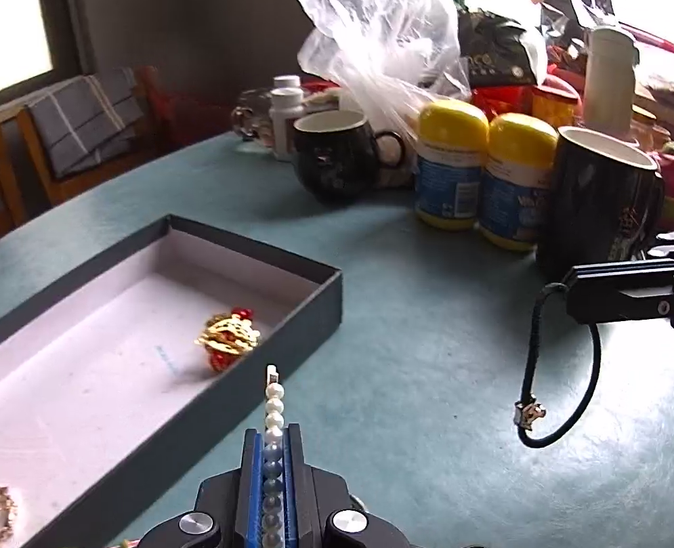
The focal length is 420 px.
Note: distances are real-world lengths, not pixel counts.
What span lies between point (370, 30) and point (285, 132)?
0.18 metres

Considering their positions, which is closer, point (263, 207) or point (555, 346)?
point (555, 346)

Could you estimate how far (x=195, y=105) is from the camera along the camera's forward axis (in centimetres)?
109.7

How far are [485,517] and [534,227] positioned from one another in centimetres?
24.2

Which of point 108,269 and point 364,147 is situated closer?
point 108,269

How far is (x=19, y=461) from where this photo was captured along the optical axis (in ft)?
0.54

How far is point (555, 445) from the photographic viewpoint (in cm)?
18.5

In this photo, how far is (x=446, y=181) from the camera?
342 millimetres

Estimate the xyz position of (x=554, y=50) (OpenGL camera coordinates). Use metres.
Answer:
(0.432, 0.444, -0.647)

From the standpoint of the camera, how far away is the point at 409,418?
8.01 inches

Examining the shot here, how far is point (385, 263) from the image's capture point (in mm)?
325

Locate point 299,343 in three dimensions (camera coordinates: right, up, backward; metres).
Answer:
(-0.020, -0.037, -0.224)

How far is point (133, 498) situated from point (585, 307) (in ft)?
0.66

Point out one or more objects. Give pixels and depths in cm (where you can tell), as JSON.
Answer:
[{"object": "gold-red ornament", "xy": [226, 336], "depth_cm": 23.3}, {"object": "pearl hair clip", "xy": [274, 406]}, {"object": "dark box", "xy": [328, 305], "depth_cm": 24.0}, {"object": "dark hair tie", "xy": [593, 379]}, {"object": "plastic bag", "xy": [376, 28], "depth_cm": 39.3}]

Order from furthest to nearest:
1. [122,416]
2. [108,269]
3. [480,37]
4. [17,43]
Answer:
[17,43] > [480,37] > [108,269] > [122,416]

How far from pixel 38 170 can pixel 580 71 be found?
126.1 centimetres

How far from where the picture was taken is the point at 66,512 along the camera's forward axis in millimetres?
113

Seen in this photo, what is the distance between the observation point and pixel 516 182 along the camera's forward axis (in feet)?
1.00
